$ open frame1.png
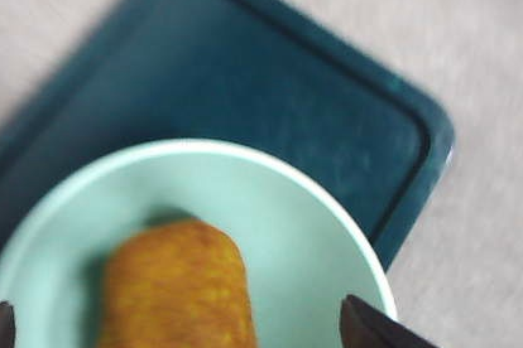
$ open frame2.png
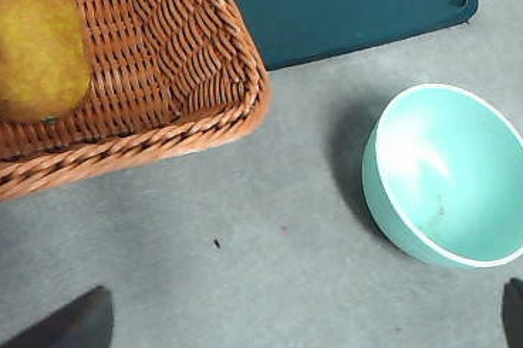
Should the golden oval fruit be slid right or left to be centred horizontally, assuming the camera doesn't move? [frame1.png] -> Right
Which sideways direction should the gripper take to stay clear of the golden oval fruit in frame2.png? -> Right
